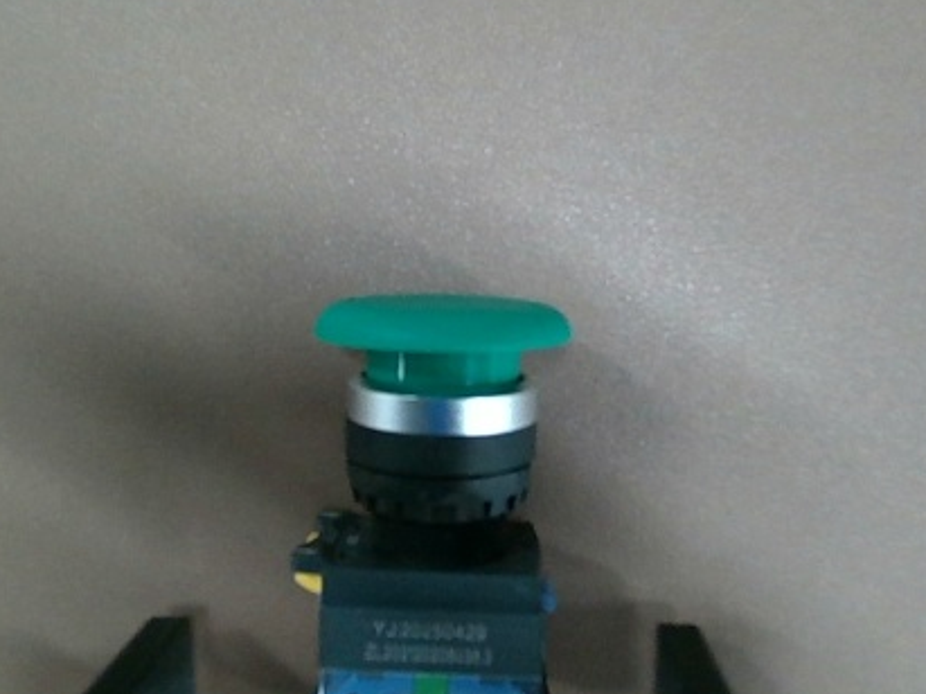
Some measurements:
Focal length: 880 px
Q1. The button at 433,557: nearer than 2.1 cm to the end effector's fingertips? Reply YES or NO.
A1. NO

